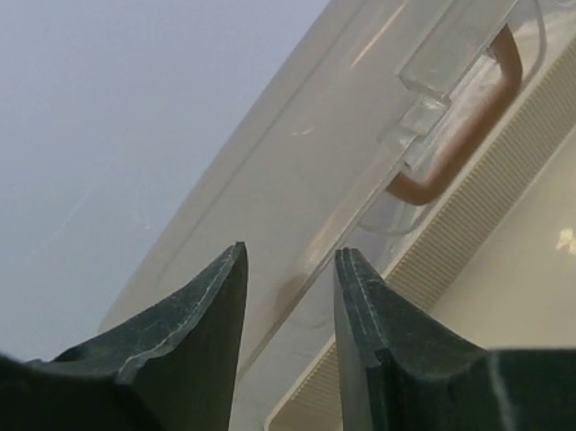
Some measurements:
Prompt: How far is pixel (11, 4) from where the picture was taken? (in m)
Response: Roughly 0.380 m.

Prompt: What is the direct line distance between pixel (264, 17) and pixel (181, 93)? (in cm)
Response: Just about 12.8 cm.

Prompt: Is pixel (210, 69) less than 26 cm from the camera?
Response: no

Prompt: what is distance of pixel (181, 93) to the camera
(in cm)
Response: 46.5 cm, roughly.

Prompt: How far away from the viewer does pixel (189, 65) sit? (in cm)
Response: Approximately 46.8 cm.

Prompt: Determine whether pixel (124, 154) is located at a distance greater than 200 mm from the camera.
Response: yes

